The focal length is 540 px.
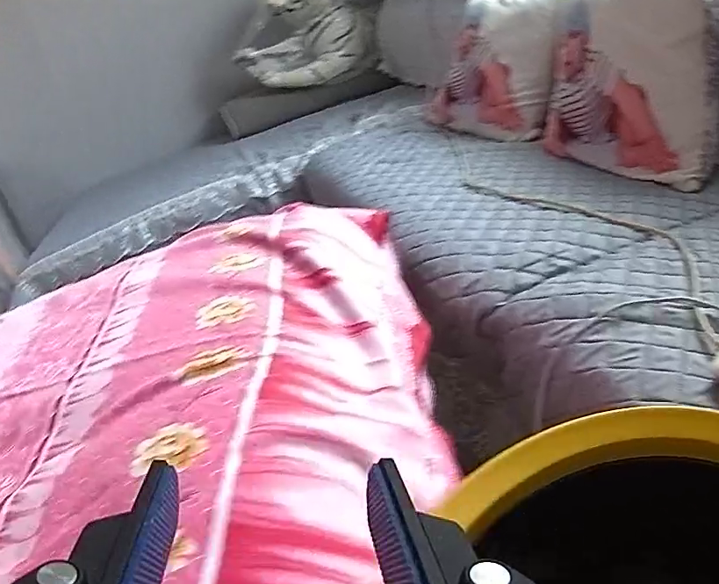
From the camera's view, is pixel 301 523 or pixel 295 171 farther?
pixel 295 171

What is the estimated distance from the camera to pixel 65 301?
0.59 m

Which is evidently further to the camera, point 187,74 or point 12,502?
point 187,74

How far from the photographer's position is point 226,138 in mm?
2173

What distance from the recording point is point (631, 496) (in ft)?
0.85

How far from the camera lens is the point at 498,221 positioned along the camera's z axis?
0.76m

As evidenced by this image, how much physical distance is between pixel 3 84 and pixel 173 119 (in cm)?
83.2

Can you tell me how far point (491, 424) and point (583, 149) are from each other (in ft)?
1.86

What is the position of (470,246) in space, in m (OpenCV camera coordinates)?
(0.150, -0.062, 0.712)

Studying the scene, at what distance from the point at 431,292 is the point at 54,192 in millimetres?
2171

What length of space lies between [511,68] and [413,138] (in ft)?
1.02

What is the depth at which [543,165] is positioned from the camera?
0.94 m

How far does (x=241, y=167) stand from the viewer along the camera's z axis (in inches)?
61.74

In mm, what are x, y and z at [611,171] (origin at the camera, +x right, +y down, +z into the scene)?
(437, -209, 841)

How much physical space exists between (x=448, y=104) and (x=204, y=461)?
1187 millimetres

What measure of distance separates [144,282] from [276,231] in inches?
6.07

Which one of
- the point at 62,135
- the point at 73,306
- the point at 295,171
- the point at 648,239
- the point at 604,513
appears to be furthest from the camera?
the point at 62,135

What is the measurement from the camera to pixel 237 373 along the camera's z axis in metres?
0.36

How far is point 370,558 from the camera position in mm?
247

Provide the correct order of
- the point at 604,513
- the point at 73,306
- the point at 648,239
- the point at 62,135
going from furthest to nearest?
the point at 62,135, the point at 648,239, the point at 73,306, the point at 604,513

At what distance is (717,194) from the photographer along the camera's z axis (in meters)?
0.69

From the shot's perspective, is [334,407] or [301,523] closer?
[301,523]

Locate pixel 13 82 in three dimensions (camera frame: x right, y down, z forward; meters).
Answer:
(-1.507, -0.991, 1.940)
